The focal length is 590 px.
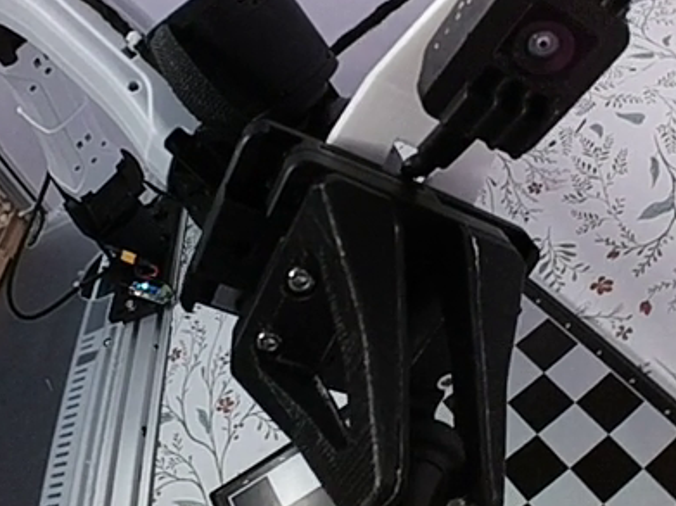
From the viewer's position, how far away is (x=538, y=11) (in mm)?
121

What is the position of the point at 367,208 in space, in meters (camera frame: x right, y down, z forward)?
(0.007, -0.011, 0.143)

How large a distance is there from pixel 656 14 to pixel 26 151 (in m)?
0.88

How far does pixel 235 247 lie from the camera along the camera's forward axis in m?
0.17

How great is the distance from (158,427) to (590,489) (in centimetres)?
35.0

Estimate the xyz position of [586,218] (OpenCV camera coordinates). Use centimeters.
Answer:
(20.6, -2.7, 45.8)

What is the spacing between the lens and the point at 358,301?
0.411 ft

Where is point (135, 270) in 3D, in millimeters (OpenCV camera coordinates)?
(-219, 20, 614)

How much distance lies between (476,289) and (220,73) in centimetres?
12.3

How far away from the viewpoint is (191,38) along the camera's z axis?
0.20 meters

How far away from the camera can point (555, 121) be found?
14.4 centimetres

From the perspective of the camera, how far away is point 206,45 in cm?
20.0

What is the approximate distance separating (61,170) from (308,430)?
43.8cm

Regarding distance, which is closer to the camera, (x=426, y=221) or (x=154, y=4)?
(x=426, y=221)

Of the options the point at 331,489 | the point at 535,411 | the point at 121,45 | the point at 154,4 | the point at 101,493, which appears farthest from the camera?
the point at 154,4

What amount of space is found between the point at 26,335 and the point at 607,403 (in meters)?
0.64

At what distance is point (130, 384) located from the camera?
526 millimetres

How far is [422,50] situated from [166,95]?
0.550ft

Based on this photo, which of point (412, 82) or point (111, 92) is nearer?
point (412, 82)

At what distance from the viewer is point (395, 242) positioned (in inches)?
5.46

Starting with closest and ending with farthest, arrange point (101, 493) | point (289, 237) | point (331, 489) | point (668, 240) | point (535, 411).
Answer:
1. point (331, 489)
2. point (289, 237)
3. point (535, 411)
4. point (668, 240)
5. point (101, 493)

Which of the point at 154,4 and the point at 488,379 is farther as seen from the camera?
the point at 154,4

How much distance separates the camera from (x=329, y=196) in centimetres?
14.1
